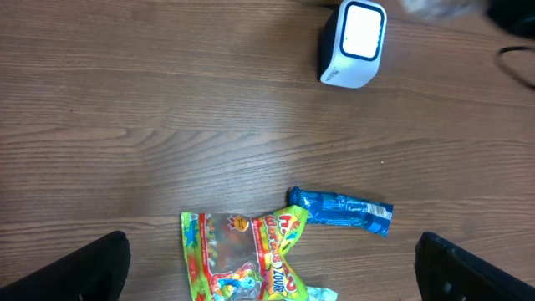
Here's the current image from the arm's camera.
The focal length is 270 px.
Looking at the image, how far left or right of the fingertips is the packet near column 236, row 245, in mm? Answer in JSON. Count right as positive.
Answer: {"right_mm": -42}
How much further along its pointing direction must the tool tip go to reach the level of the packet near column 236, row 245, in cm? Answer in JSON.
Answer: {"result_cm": 20.0}
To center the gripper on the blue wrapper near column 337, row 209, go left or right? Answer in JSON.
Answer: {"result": "right"}
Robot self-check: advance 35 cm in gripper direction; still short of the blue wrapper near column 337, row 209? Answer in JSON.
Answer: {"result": false}
